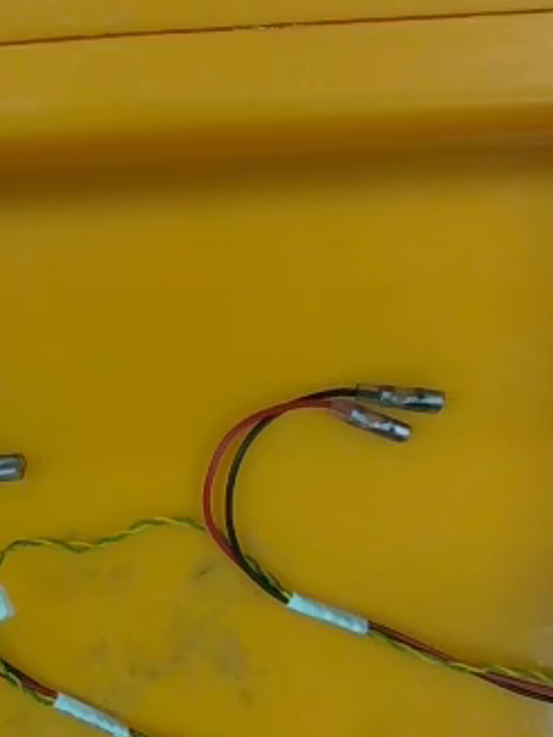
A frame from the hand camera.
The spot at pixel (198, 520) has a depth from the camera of twenty-four centimetres.
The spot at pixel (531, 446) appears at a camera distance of twenty-four centimetres.
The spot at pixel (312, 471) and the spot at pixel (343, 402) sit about two centimetres from each other.
